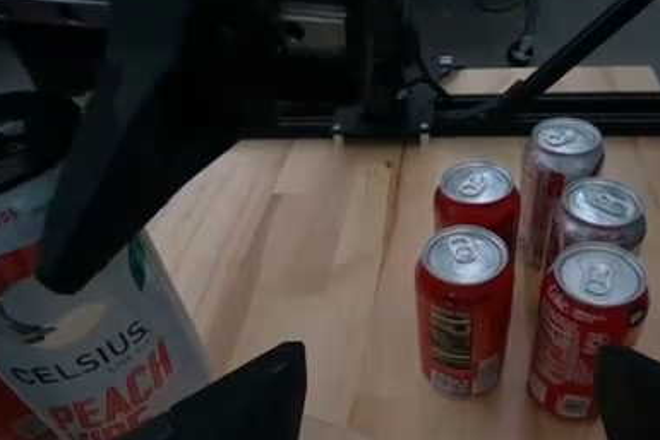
Exercise: find the lateral displacement from the fingertips to the white can located at (x=95, y=353).
A) right 99 millimeters
B) left 99 millimeters
B) left 99 millimeters
Exercise: find the lateral displacement from the fingertips to the red can located at (x=594, y=303).
A) right 98 millimeters
B) left 98 millimeters
A) right 98 millimeters
How far in front of the end effector tip, along its axis, is the white can located at (x=95, y=353)?
A) 106 millimeters
B) 68 millimeters
C) 44 millimeters
D) 164 millimeters
C) 44 millimeters
How far must the end effector move forward until its tips are level with the red can located at (x=594, y=303)?
A) 199 millimeters
B) 375 millimeters
A) 199 millimeters
